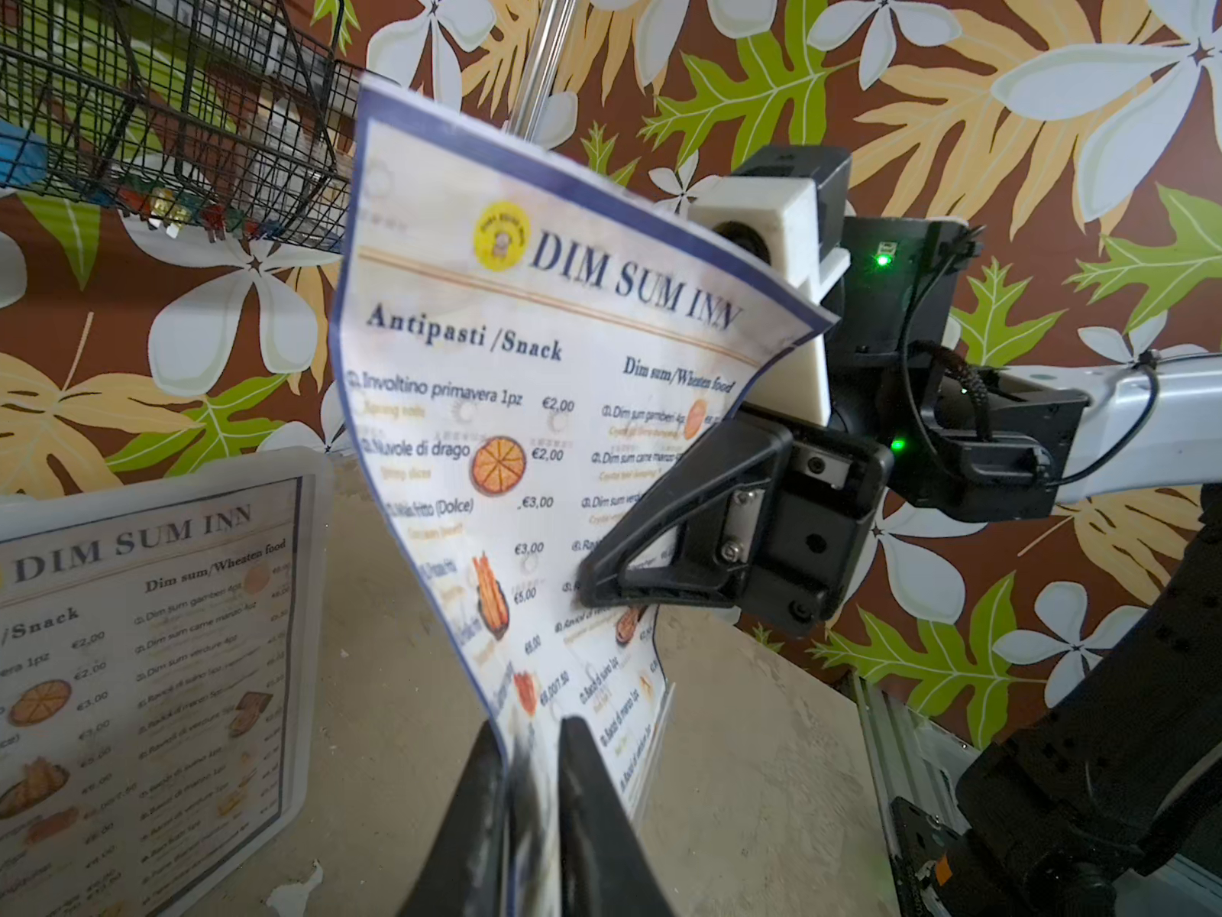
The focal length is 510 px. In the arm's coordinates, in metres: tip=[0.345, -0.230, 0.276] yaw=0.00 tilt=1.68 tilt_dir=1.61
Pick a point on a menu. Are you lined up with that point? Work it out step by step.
Menu: at (65, 673)
Spot straight below the gripper: (538, 743)
Gap right in the picture ≈ -0.141 m
Gap up in the picture ≈ 0.073 m
Picture right, in the arm's axes = (cos(yaw), sin(yaw)) = (cos(0.00), sin(0.00)) = (1.000, 0.000)
Picture up, in the arm's axes = (-sin(yaw), cos(yaw)) = (0.000, 1.000)
Move = gap right * picture right + gap up * picture up = -0.141 * (1.000, 0.000) + 0.073 * (0.000, 1.000) = (-0.141, 0.073) m
Goal = tip + move = (0.345, -0.230) + (-0.141, 0.073) = (0.204, -0.157) m
Length of the move = sqrt((-0.141)^2 + 0.073^2) = 0.159 m
Lined up (within 0.02 m)? 0.159 >= 0.02, so no
